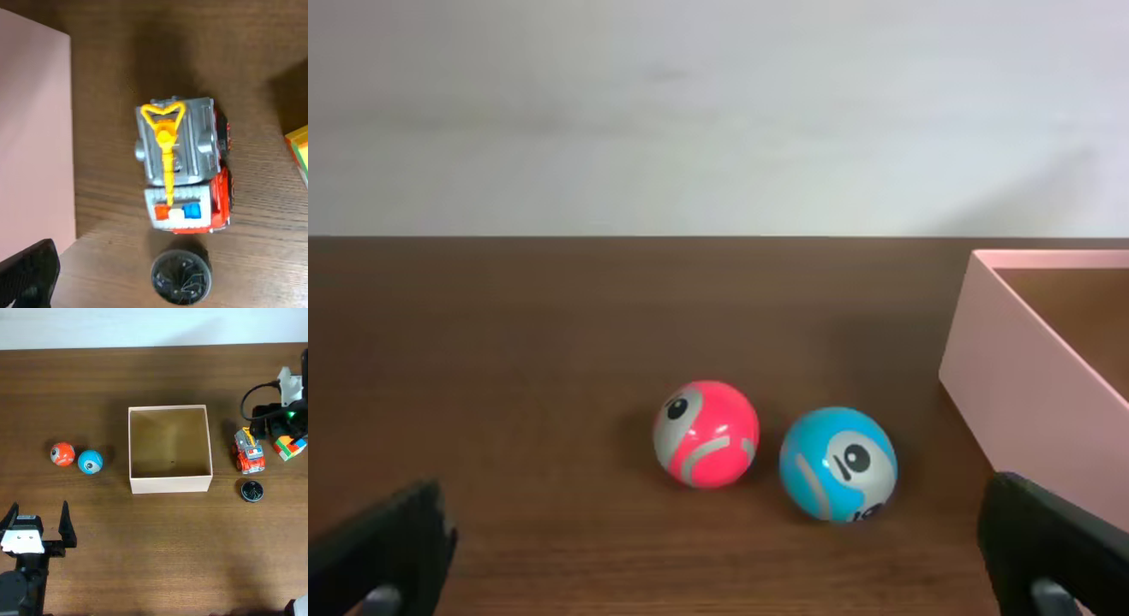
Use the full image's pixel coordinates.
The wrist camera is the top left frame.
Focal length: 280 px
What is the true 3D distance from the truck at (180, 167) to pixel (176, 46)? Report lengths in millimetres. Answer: 110
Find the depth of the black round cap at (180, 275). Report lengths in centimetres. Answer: 22.8
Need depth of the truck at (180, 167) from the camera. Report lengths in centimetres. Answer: 16.3
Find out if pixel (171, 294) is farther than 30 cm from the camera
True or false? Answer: False.
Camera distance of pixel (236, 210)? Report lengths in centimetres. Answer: 22.9
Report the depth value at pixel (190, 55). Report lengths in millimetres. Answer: 218
